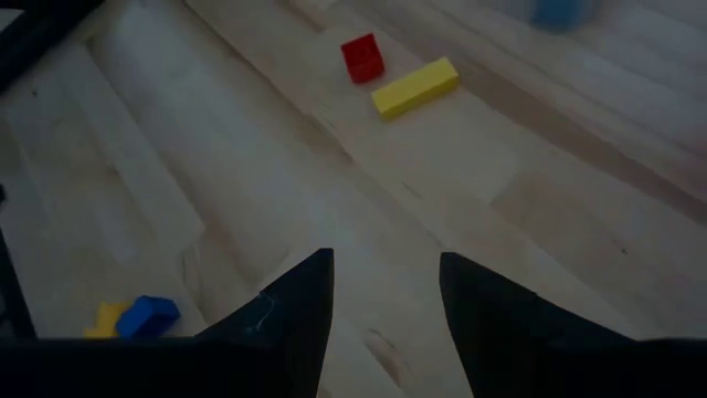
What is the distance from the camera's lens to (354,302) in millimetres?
275

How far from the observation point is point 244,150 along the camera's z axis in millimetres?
350

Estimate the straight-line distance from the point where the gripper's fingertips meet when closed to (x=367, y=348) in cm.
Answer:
17.6

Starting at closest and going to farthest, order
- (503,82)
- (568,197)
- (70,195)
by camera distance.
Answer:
(568,197)
(503,82)
(70,195)

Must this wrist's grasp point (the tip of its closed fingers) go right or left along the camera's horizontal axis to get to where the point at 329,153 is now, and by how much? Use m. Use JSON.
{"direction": "left", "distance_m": 0.035}

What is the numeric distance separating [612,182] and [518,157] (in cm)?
6.5

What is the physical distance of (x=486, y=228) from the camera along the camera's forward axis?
267 mm

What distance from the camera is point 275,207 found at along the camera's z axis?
0.320 m

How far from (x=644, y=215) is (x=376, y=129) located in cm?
20.7

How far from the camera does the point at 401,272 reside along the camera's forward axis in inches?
10.73

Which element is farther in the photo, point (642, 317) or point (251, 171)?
point (251, 171)

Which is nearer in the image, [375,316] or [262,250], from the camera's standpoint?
[375,316]

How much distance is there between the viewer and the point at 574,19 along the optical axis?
0.289m

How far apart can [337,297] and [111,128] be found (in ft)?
1.120

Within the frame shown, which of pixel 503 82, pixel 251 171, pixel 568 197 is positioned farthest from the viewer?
pixel 251 171

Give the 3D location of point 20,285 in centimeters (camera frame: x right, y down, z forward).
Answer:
(-35.1, 8.8, 37.1)

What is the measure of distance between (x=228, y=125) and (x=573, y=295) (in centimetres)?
33.6

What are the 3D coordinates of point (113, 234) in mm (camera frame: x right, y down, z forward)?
(-247, 34, 360)

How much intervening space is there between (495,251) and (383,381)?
0.122m

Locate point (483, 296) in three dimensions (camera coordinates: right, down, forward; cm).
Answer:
(2.7, 2.0, 7.7)

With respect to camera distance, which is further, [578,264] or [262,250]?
[262,250]

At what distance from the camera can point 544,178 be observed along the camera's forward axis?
0.878ft

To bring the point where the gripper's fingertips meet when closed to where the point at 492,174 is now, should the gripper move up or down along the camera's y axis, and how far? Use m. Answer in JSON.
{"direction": "up", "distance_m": 0.040}

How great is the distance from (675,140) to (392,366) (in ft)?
0.839

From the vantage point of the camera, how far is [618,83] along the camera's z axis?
0.906ft

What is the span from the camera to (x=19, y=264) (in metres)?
0.382

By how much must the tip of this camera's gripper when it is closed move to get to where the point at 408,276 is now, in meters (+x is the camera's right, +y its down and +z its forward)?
(0.027, 0.038, 0.161)
